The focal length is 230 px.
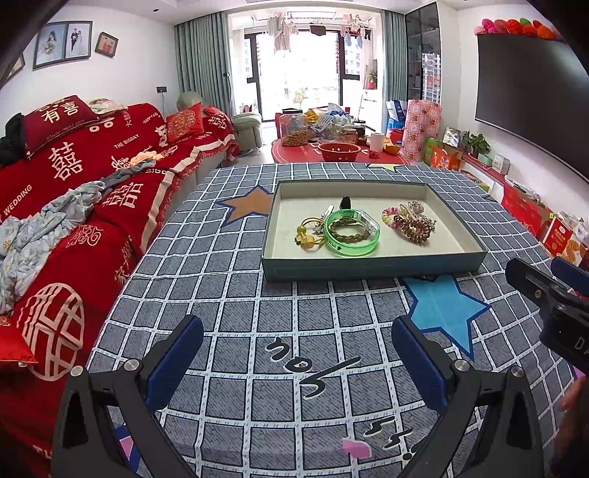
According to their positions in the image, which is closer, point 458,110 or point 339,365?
point 339,365

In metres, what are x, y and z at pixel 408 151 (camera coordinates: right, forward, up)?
(1.305, 2.251, 1.180)

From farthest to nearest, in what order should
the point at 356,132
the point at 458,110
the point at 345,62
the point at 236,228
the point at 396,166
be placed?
the point at 345,62 > the point at 458,110 > the point at 356,132 > the point at 396,166 > the point at 236,228

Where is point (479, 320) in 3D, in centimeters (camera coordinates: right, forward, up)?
(20.5, 18.6, -7.8)

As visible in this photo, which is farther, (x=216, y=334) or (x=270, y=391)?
(x=216, y=334)

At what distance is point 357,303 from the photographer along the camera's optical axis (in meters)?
0.224

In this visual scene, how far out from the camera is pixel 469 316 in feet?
0.636

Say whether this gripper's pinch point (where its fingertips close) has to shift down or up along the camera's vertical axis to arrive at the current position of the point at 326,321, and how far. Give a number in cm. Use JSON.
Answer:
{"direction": "down", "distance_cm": 3.3}

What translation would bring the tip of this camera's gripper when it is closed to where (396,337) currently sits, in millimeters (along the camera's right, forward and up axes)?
(46, -39, -4)

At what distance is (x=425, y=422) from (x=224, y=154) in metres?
2.412

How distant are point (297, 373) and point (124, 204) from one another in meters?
0.989

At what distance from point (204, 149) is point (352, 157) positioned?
1202 mm

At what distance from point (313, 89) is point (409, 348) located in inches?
195.08

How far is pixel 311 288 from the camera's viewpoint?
24.4cm

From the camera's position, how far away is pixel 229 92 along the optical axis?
2598mm

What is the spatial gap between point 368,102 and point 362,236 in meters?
4.548

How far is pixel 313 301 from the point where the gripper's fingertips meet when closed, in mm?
103

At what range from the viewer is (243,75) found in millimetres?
3274

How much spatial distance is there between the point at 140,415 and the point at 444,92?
3089 mm

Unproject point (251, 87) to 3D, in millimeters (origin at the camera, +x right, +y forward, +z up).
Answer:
(-923, 3656, 3334)

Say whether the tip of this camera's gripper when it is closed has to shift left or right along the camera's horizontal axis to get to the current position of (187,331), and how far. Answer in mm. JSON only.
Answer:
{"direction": "left", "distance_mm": 45}

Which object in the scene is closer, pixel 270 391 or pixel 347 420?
pixel 347 420

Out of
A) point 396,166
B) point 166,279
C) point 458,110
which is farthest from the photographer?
point 458,110

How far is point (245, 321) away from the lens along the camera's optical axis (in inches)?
8.46

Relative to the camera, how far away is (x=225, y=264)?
0.281 metres

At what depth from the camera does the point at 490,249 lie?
274 millimetres

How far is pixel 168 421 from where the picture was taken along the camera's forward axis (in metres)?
0.129
